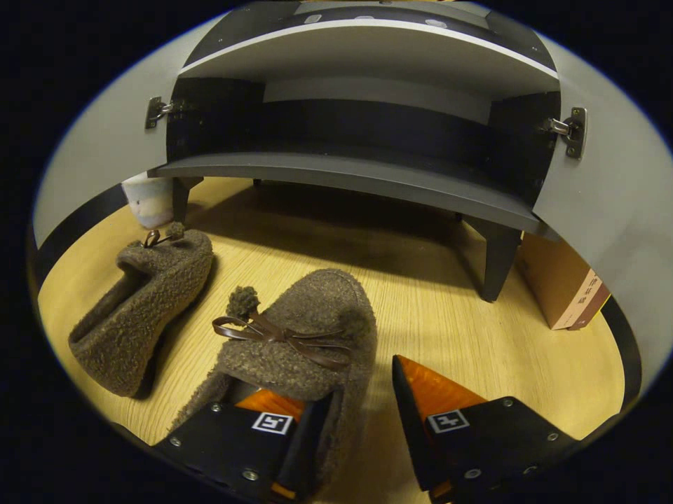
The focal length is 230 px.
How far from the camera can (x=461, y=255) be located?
31.0 cm

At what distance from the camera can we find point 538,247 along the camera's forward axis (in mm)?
225

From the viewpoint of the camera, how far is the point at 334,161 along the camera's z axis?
212 mm

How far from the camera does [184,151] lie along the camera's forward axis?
10.43 inches

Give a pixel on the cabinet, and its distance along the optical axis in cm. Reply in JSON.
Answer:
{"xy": [343, 178], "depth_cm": 17.4}

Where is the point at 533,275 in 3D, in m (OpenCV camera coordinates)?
(0.289, 0.038, 0.232)

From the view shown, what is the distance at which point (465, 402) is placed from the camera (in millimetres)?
65

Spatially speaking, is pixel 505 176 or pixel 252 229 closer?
pixel 505 176

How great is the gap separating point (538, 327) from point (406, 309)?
0.19 metres

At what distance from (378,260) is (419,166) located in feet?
0.48

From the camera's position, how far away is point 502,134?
0.24m

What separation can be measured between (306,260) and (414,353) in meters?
0.18

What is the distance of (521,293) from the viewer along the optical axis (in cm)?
23.1

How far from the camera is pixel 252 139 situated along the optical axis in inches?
15.94

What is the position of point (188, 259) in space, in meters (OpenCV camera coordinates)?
(-0.152, 0.007, 0.192)

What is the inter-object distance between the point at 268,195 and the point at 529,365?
557 millimetres

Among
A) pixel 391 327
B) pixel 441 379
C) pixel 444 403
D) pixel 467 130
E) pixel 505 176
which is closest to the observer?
pixel 444 403

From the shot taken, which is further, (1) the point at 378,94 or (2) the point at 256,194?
(2) the point at 256,194

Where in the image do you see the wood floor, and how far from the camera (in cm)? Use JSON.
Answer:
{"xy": [441, 329], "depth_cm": 19.5}
